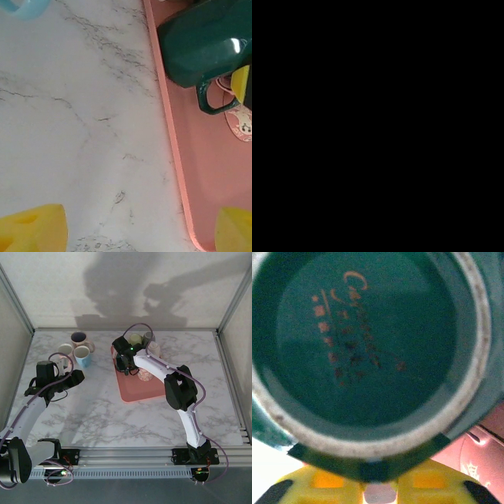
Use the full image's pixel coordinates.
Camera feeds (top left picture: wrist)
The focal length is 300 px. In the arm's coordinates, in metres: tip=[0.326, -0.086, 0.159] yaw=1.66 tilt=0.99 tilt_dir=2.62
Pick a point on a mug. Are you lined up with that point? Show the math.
Mug: pixel (225, 36)
Going straight down, the gripper lands at: (2, 208)
Error right in the image: about 0.148 m
Error up in the image: about 0.148 m
Image right, in the arm's axes = (cos(yaw), sin(yaw)) = (cos(1.66), sin(1.66)) = (-0.089, 0.996)
Image up, in the arm's axes = (-sin(yaw), cos(yaw)) = (-0.996, -0.089)
Move = error right * image right + error up * image up = 0.148 * (-0.089, 0.996) + 0.148 * (-0.996, -0.089) = (-0.161, 0.134) m
Goal = tip + move = (0.326, -0.086) + (-0.161, 0.134) = (0.165, 0.048) m
Distance to move = sqrt((-0.161)^2 + 0.134^2) = 0.209 m
Lined up (within 0.02 m)? 0.209 >= 0.02, so no
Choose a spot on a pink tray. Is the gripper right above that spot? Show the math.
Pink tray: pixel (233, 175)
Going straight down, the gripper lands at: (2, 208)
Error right in the image: about 0.271 m
Error up in the image: about 0.038 m
Image right, in the arm's axes = (cos(yaw), sin(yaw)) = (cos(1.66), sin(1.66)) = (-0.089, 0.996)
Image up, in the arm's axes = (-sin(yaw), cos(yaw)) = (-0.996, -0.089)
Move = error right * image right + error up * image up = 0.271 * (-0.089, 0.996) + 0.038 * (-0.996, -0.089) = (-0.062, 0.267) m
Goal = tip + move = (0.326, -0.086) + (-0.062, 0.267) = (0.264, 0.181) m
Distance to move = sqrt((-0.062)^2 + 0.267^2) = 0.274 m
Lined up (within 0.02 m)? 0.274 >= 0.02, so no
